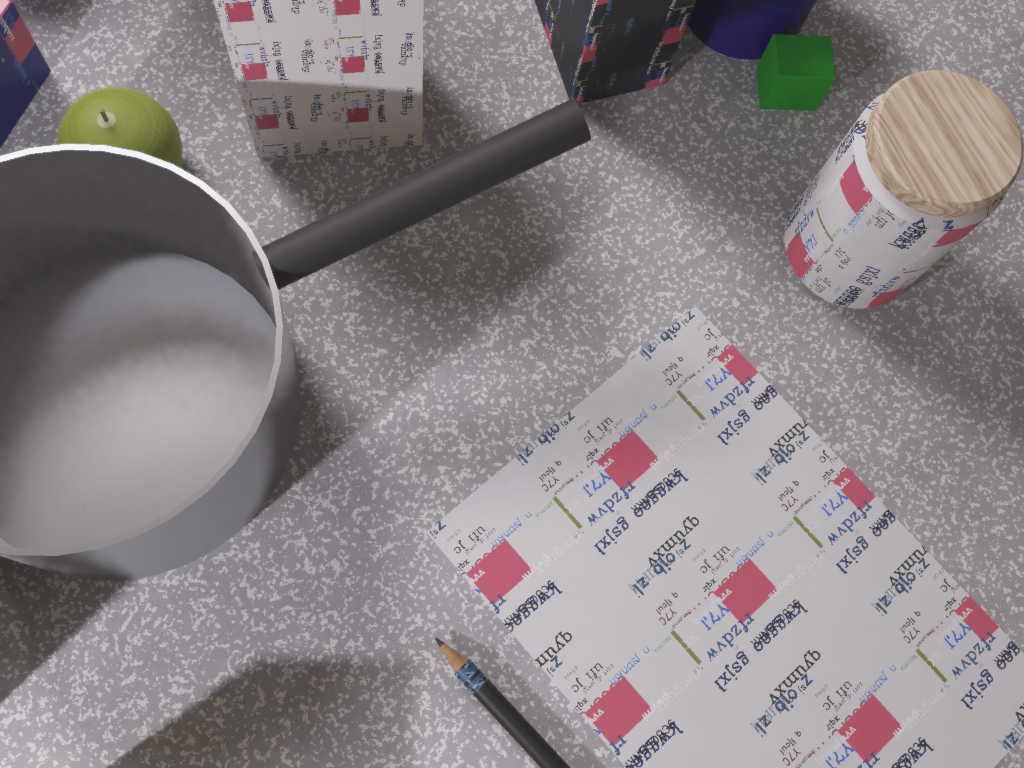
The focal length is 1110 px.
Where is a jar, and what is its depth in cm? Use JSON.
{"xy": [903, 188], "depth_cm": 54.7}
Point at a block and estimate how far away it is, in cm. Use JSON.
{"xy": [795, 72], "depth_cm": 67.5}
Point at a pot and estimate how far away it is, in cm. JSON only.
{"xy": [170, 343], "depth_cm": 63.0}
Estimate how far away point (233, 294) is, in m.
0.641
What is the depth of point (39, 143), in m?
0.663
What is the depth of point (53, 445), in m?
0.608
